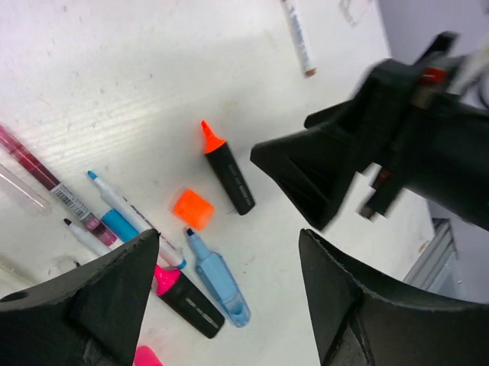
gripper opening for the orange cap near (192,209): 35 mm.
